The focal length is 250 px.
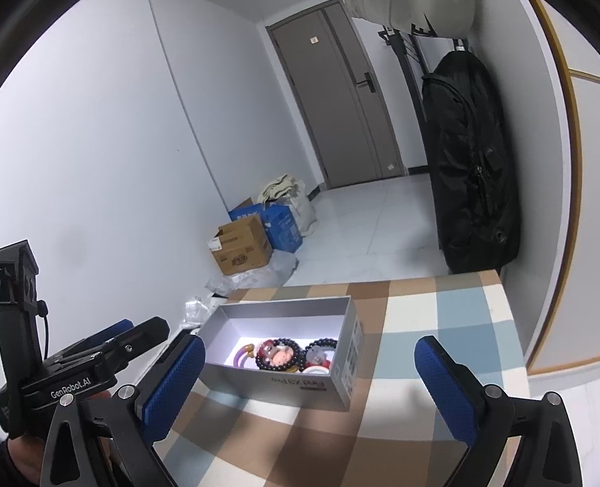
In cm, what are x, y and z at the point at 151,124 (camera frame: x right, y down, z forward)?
(-74.8, -61.5, 100.6)

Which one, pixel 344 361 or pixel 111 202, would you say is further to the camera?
pixel 111 202

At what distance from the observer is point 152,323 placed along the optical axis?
0.475ft

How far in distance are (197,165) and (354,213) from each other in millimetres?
1127

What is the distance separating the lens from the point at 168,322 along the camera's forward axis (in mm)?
1011

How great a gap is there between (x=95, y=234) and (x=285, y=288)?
874 mm

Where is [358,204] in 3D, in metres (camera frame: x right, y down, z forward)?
(0.464, -0.318, 1.957)

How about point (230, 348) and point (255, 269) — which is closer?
point (230, 348)

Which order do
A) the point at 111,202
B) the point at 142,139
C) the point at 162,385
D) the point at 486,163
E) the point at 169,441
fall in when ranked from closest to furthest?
the point at 162,385 < the point at 169,441 < the point at 486,163 < the point at 111,202 < the point at 142,139

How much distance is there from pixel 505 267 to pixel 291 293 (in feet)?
1.647

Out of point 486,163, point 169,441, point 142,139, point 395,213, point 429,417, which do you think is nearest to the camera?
point 429,417

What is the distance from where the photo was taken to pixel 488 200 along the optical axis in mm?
324

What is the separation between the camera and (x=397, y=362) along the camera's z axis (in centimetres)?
21.3

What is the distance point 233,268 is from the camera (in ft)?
4.089

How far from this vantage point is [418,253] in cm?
108.9

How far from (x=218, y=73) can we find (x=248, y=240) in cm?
129.1

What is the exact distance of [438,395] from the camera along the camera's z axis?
6.9cm

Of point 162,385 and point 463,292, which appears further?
point 463,292

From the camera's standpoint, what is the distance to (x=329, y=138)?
2387 millimetres

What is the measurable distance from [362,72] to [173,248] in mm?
2151

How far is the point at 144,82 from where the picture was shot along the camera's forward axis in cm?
92.8

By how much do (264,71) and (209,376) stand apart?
98.53 inches

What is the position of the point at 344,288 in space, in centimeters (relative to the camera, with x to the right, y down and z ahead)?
(6.6, 6.6, 36.3)
